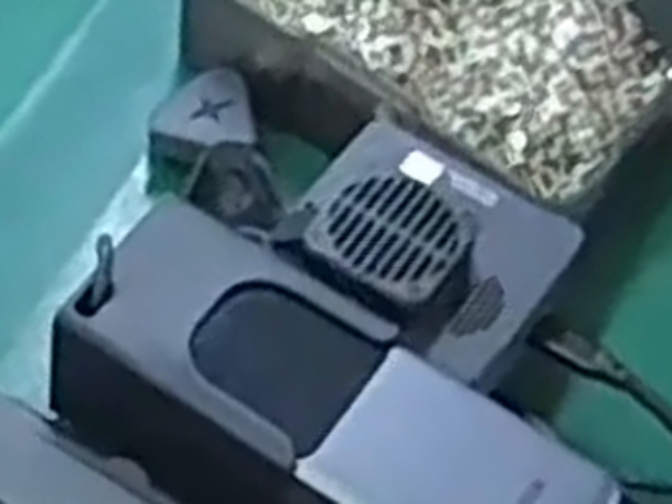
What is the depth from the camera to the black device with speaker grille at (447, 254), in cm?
45.9
